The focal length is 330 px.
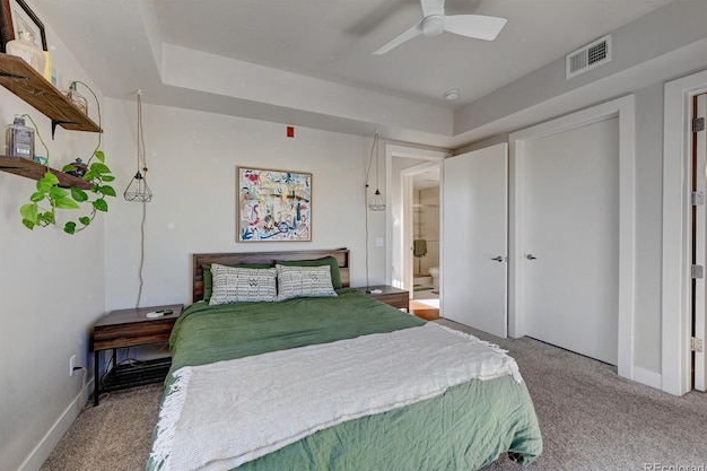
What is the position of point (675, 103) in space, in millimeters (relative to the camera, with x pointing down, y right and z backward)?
(-910, 2221, -2233)

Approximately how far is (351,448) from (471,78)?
3074 mm

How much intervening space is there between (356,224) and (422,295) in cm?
275

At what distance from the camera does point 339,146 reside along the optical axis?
11.7ft

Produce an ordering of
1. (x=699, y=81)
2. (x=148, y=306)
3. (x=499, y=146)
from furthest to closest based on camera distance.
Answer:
(x=499, y=146), (x=148, y=306), (x=699, y=81)

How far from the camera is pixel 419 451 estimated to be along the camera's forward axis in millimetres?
1200

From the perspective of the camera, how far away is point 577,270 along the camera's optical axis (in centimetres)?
305

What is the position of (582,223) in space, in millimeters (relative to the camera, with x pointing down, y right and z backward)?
(-114, 2109, -2990)

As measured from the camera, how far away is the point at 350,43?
2.45 meters

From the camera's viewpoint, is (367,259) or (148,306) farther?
(367,259)

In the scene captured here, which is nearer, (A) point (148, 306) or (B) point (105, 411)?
(B) point (105, 411)

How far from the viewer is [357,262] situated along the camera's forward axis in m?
3.67

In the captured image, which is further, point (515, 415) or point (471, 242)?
point (471, 242)

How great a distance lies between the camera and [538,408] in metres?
2.15

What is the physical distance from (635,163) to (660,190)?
27cm

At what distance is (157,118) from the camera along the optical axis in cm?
282

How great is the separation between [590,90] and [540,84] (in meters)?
0.39

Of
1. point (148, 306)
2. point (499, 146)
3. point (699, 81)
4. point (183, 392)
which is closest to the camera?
point (183, 392)

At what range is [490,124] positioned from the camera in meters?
3.35

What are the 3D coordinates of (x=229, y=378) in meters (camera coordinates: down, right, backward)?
(0.58, -0.50, -1.33)

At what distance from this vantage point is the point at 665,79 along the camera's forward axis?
2295mm

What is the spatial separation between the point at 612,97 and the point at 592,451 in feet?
8.43

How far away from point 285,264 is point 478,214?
7.43ft
